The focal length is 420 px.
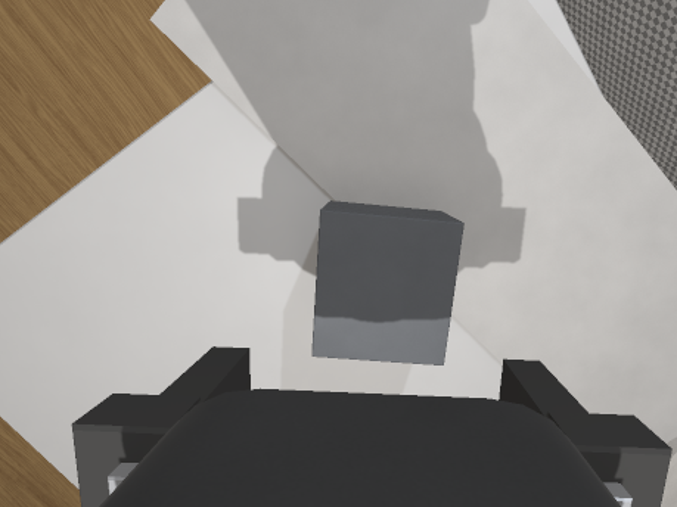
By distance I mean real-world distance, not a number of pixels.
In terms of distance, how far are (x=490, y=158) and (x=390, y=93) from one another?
0.091 metres

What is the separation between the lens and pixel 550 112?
1.027 ft

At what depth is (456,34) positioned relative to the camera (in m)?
0.308

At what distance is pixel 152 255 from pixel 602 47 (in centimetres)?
82.3

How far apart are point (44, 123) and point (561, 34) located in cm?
126.3

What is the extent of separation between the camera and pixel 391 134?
12.77 inches

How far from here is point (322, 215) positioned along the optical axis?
0.845ft

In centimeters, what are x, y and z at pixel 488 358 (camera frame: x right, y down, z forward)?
(13.5, 9.5, 35.7)

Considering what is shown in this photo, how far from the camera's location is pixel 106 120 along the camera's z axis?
3.813 ft

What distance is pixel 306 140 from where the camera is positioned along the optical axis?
33.0 cm

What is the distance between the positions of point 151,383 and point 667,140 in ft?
2.882

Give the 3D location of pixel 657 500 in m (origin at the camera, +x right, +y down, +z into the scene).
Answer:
(0.075, 0.059, 0.088)

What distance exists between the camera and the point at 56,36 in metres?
1.132

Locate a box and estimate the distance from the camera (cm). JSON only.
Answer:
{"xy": [385, 283], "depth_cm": 26.3}

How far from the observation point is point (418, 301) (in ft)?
0.866
